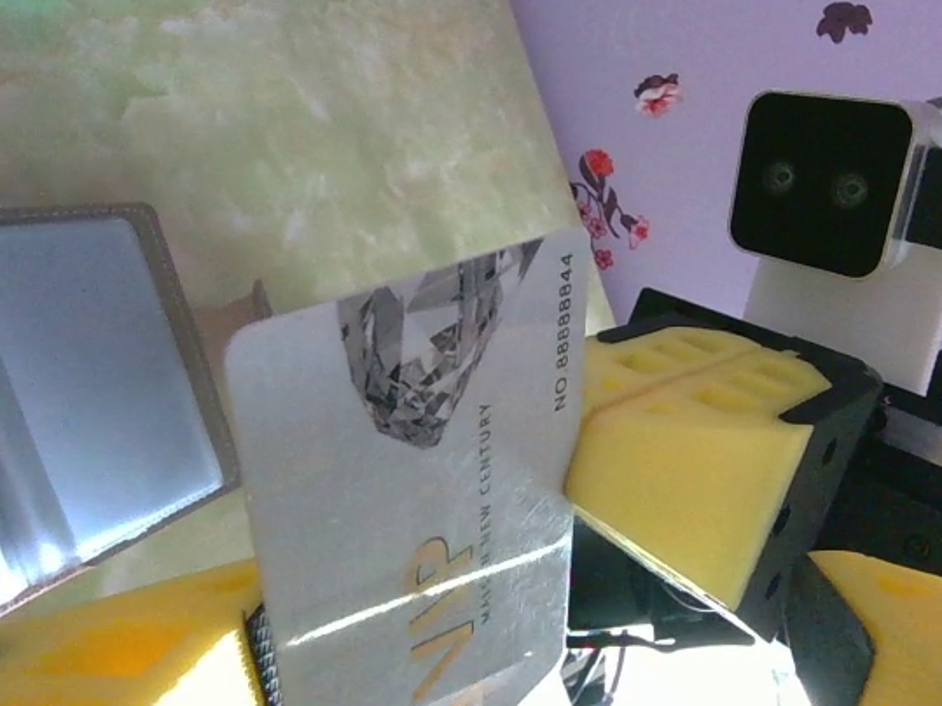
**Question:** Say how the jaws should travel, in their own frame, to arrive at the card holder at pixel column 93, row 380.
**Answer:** left: 14.0 cm; down: 4.0 cm; forward: 9.7 cm

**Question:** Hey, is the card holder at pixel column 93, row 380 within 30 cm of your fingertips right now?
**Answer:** yes

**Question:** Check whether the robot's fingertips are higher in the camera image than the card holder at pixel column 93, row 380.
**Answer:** no

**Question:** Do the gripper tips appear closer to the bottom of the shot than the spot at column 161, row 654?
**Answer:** no

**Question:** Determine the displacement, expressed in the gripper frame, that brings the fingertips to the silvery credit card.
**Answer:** left: 1.8 cm; up: 2.0 cm; back: 0.8 cm

